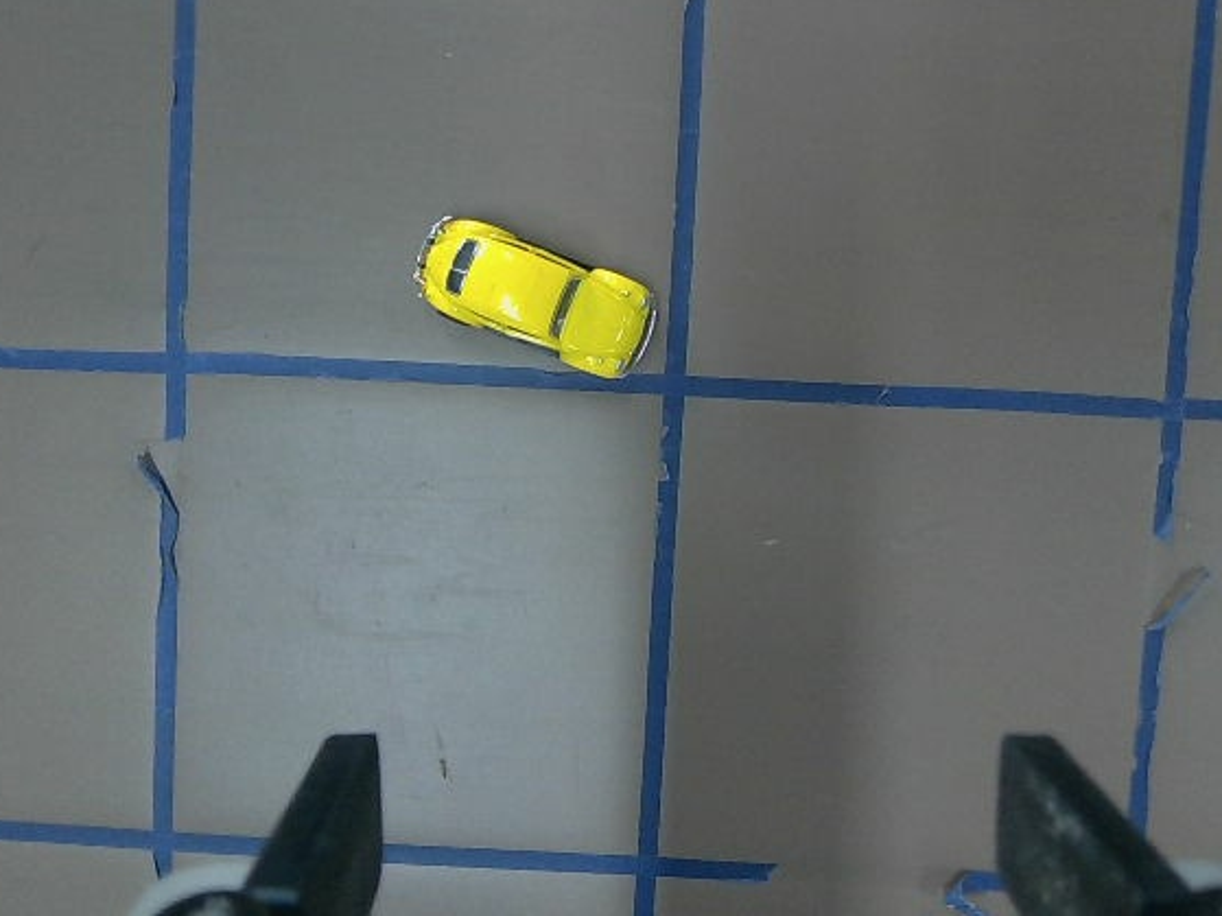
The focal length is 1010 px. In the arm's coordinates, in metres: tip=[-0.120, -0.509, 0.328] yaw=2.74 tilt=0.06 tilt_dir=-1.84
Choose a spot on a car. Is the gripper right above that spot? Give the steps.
Car: at (482, 276)
Where the gripper would land: (634, 481)
Gap right in the image ≈ -0.069 m
Gap up in the image ≈ 0.098 m
Image right, in the arm's axes = (cos(yaw), sin(yaw)) = (cos(2.74), sin(2.74)) = (-0.920, 0.391)
Image up, in the arm's axes = (-sin(yaw), cos(yaw)) = (-0.391, -0.920)
Move = gap right × image right + gap up × image up = -0.069 × (-0.920, 0.391) + 0.098 × (-0.391, -0.920) = (0.025, -0.117) m
New position = tip + move = (-0.120, -0.509) + (0.025, -0.117) = (-0.095, -0.626) m
Length of the move = √(0.025² + (-0.117)²) = 0.120 m
Lined up (within 0.02 m)? 0.120 ≥ 0.02, so no
